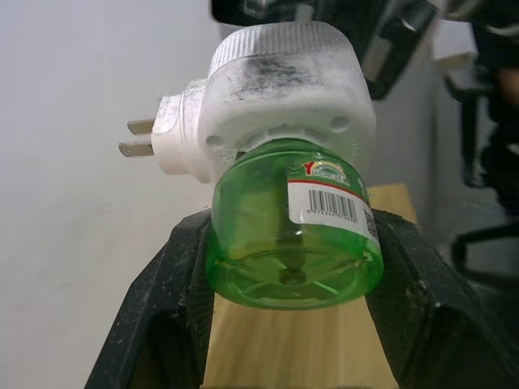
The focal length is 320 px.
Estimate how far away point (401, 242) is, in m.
0.069
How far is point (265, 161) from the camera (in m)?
0.072
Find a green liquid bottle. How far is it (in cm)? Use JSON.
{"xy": [294, 245], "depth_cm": 6.1}
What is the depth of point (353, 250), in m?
0.063
